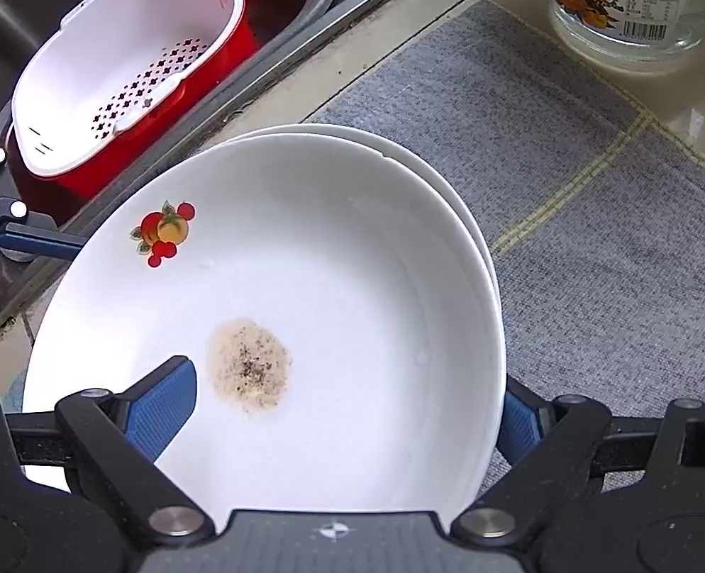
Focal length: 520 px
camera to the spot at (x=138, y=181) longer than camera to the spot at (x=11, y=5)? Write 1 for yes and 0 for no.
0
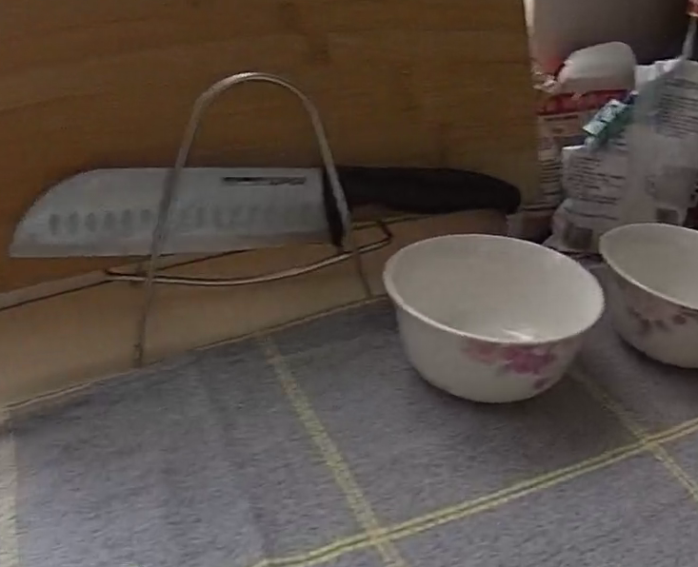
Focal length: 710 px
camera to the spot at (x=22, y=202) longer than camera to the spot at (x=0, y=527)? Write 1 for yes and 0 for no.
1
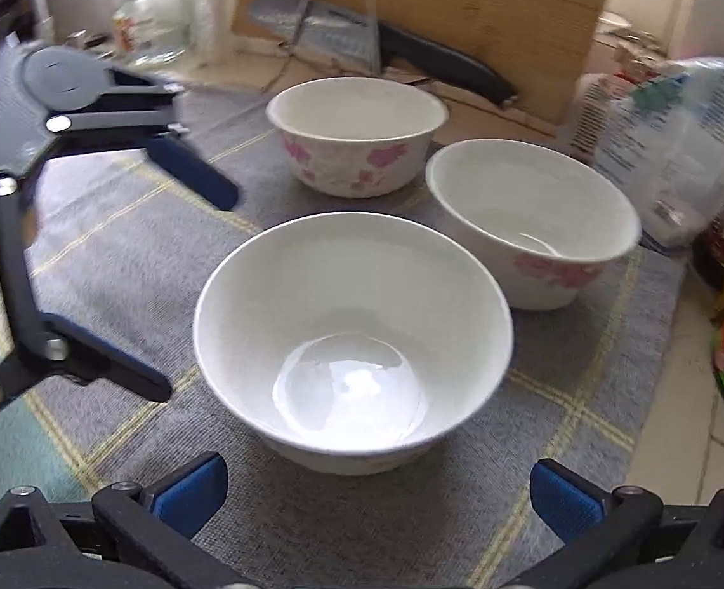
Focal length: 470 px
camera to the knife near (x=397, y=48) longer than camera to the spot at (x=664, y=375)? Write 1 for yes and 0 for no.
1
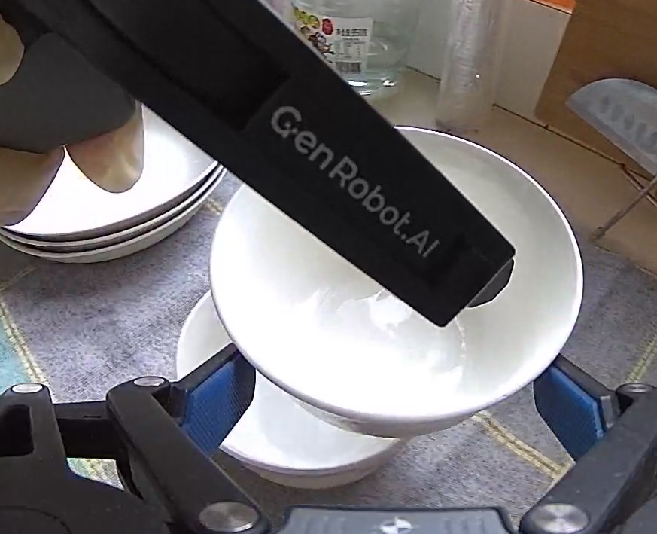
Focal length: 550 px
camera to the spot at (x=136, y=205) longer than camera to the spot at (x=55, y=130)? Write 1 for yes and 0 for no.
1
